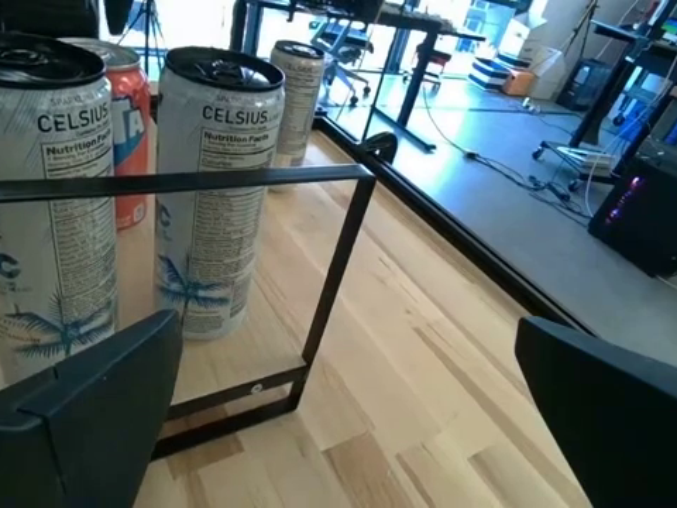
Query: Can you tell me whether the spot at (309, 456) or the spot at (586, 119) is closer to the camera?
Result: The spot at (309, 456)
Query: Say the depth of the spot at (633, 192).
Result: 261 centimeters
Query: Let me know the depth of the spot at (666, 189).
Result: 246 centimeters
